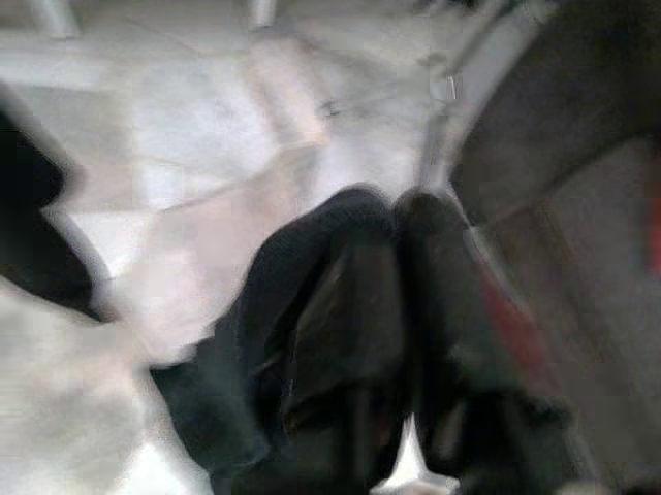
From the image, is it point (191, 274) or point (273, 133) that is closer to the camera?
point (191, 274)

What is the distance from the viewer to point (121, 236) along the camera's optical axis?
0.716 meters

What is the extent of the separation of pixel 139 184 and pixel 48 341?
0.993 feet

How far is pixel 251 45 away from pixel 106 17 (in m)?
0.304

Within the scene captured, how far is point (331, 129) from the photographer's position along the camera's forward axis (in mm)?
919

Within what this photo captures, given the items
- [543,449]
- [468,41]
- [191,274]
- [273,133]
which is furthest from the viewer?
[273,133]

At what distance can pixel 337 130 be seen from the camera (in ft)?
3.031

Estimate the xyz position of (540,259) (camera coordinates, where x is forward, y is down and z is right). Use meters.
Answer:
(0.736, 0.030, 0.367)

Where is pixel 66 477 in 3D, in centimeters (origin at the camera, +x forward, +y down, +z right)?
(56.7, 32.1, -36.2)

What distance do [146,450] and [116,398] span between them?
0.286 feet

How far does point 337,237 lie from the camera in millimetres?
76

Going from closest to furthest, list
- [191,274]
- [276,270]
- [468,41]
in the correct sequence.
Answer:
[276,270], [468,41], [191,274]

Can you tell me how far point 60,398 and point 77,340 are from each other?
0.082m

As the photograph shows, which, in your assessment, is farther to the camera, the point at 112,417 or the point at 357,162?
the point at 357,162

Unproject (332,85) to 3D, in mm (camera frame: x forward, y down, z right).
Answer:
(969, -366, -1)

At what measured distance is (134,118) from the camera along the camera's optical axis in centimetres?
80.9

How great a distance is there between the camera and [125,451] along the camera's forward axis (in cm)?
59.6

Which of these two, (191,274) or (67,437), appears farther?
(191,274)

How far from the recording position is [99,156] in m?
0.766

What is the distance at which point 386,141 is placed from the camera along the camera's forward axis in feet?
3.127

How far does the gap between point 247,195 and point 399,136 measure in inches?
15.31

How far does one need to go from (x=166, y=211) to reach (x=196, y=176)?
9.1 cm

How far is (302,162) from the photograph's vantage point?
0.869 meters
